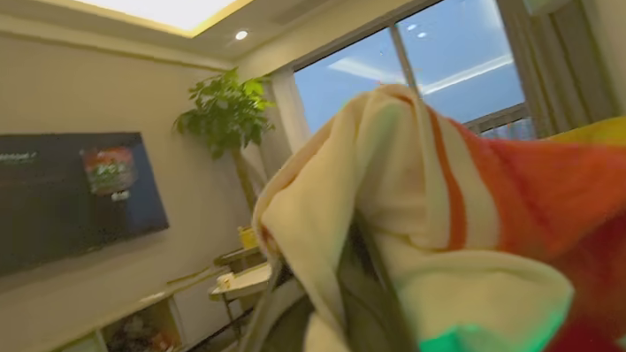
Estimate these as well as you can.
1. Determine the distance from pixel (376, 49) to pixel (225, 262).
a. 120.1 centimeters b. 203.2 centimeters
b.
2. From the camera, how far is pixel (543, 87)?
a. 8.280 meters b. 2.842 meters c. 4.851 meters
b.
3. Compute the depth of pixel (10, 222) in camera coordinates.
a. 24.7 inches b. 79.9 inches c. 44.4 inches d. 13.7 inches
b.
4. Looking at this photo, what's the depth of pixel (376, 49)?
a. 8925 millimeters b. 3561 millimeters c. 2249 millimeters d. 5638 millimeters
b.
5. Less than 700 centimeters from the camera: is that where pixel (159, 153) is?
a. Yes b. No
a.
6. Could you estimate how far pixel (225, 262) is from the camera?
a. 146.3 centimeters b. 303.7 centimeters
b.
